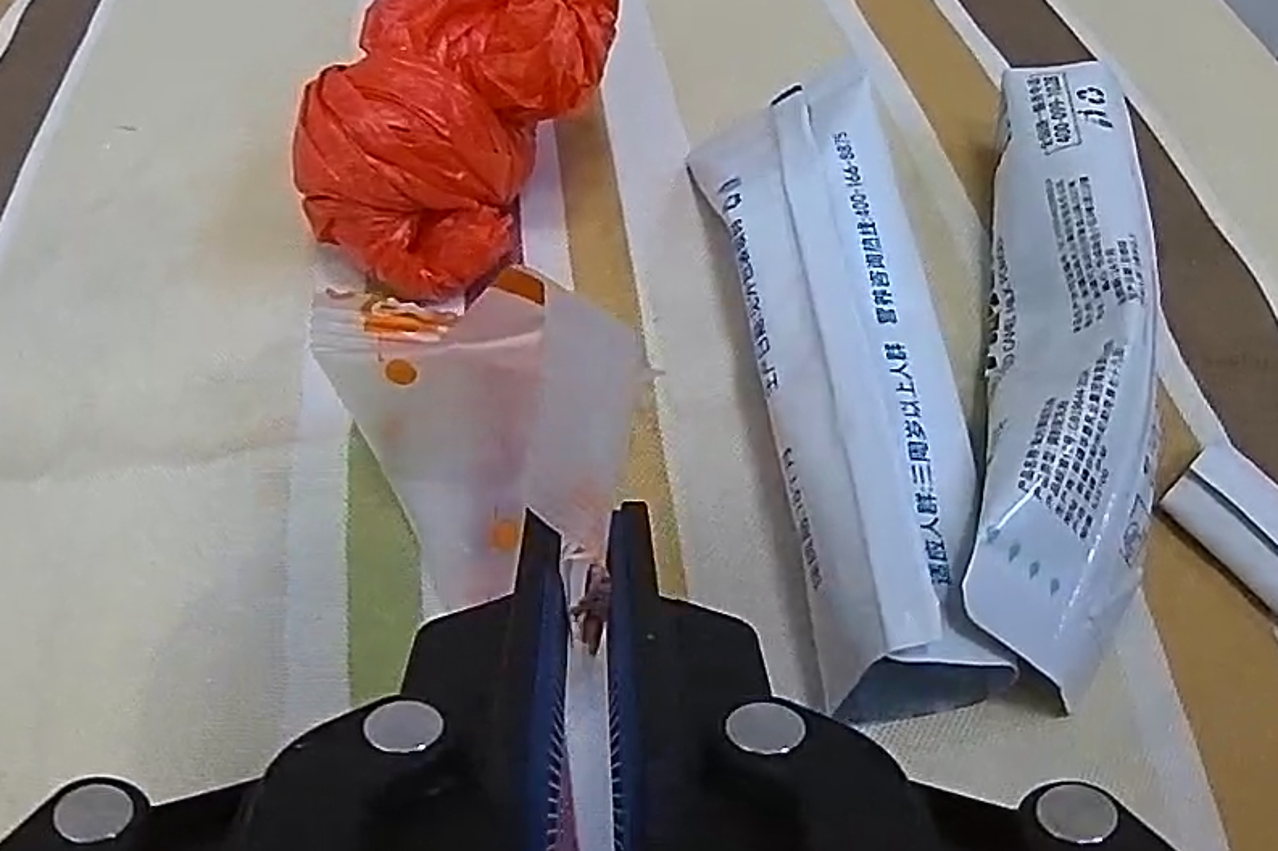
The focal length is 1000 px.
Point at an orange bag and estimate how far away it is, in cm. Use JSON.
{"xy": [411, 139], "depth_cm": 17.2}
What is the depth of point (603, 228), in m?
0.20
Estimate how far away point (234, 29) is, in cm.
26.1
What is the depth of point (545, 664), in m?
0.09
